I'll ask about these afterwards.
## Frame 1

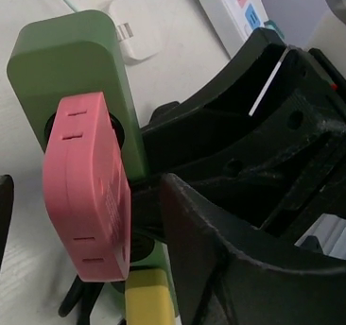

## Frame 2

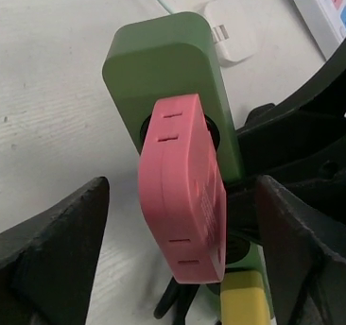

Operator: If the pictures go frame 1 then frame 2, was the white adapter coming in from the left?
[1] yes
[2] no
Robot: 1
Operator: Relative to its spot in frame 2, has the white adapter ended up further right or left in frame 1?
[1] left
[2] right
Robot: 1
